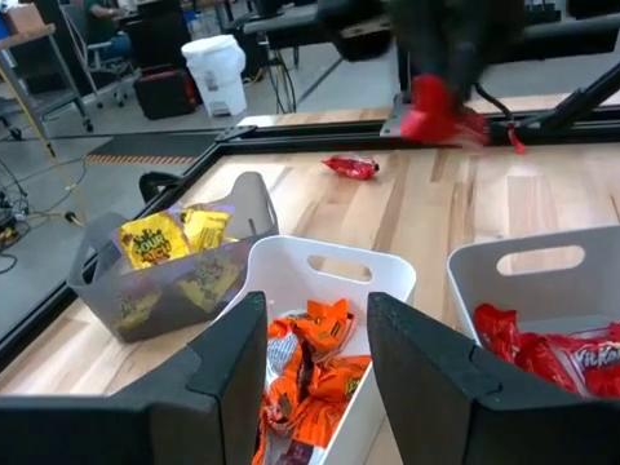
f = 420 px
- What distance is there between pixel [514, 248] and pixel [58, 172]?
(1) 3.85 meters
(2) 7.52 meters
- (1) 3.85 meters
- Which would the camera see as farther away: pixel [364, 324] or pixel [43, 202]?
(1) pixel [43, 202]
(2) pixel [364, 324]
- (1) pixel [43, 202]
- What's the depth to pixel [247, 344]?
(1) 0.24 meters
(2) 0.42 meters
(3) 0.13 meters
(4) 0.08 meters
- (4) 0.08 meters
- Quick one: depth of pixel [61, 253]?
(1) 2.29 meters
(2) 1.54 meters
- (1) 2.29 meters
- Estimate the distance from the camera to pixel [514, 248].
(1) 0.30 meters
(2) 0.17 meters
- (1) 0.30 meters
- distance from camera to pixel [60, 271]?
(1) 2.14 meters
(2) 4.58 meters
- (1) 2.14 meters
